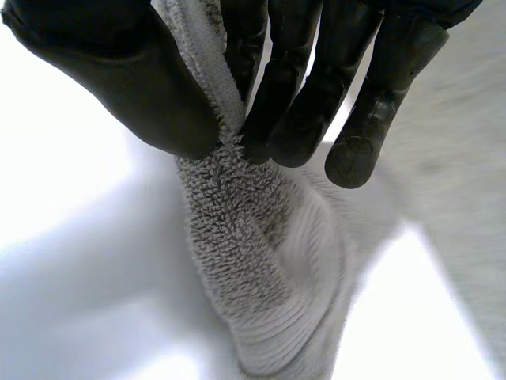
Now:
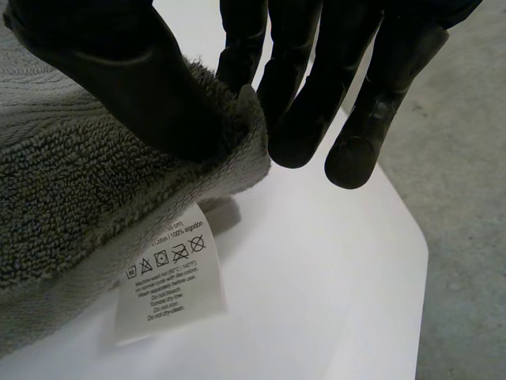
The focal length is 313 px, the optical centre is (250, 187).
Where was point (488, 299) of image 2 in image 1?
out of view
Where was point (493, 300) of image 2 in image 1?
out of view
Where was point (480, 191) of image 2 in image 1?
out of view
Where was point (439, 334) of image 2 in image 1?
out of view
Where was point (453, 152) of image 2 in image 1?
out of view
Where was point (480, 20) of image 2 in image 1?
out of view
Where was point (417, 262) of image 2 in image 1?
out of view
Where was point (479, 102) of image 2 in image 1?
out of view
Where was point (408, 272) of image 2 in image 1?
out of view
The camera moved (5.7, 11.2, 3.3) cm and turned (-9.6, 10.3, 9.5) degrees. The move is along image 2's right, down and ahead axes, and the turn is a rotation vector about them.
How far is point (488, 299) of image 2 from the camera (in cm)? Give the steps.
Match in image 1: out of view, so can't triangulate
Depth ≈ 58.7 cm
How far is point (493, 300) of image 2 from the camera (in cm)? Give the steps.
Match in image 1: out of view, so can't triangulate
Depth ≈ 58.2 cm
